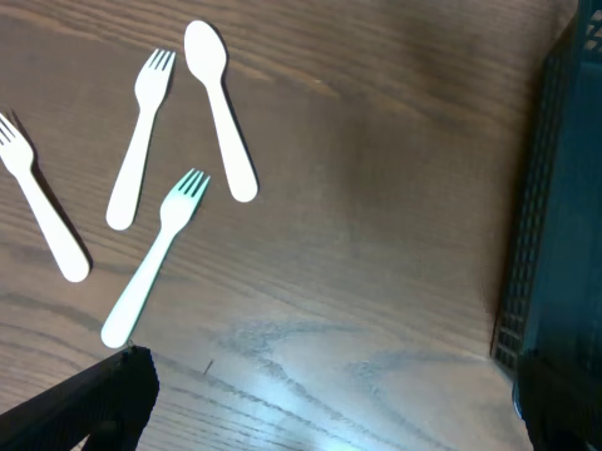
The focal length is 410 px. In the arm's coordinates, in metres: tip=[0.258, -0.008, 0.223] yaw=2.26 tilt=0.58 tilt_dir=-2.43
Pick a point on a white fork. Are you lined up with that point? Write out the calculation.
White fork: at (11, 145)
Spot straight below the gripper: (334, 303)
Gap right in the picture ≈ -0.278 m
Gap up in the picture ≈ 0.131 m
Picture right, in the arm's axes = (cos(yaw), sin(yaw)) = (cos(2.26), sin(2.26)) = (-0.636, 0.772)
Picture up, in the arm's axes = (-sin(yaw), cos(yaw)) = (-0.772, -0.636)
Move = gap right × picture right + gap up × picture up = -0.278 × (-0.636, 0.772) + 0.131 × (-0.772, -0.636) = (0.076, -0.298) m
Goal = tip + move = (0.258, -0.008) + (0.076, -0.298) = (0.334, -0.306) m
Length of the move = √(0.076² + (-0.298)²) = 0.308 m
Lined up (within 0.02 m)? 0.308 ≥ 0.02, so no
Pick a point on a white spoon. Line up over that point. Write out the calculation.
White spoon: at (205, 49)
Spot straight below the gripper: (334, 303)
Gap right in the picture ≈ -0.112 m
Gap up in the picture ≈ 0.214 m
Picture right, in the arm's axes = (cos(yaw), sin(yaw)) = (cos(2.26), sin(2.26)) = (-0.636, 0.772)
Picture up, in the arm's axes = (-sin(yaw), cos(yaw)) = (-0.772, -0.636)
Move = gap right × picture right + gap up × picture up = -0.112 × (-0.636, 0.772) + 0.214 × (-0.772, -0.636) = (-0.094, -0.223) m
Goal = tip + move = (0.258, -0.008) + (-0.094, -0.223) = (0.164, -0.231) m
Length of the move = √((-0.094)² + (-0.223)²) = 0.242 m
Lined up before the move (within 0.02 m)? 0.242 ≥ 0.02, so no
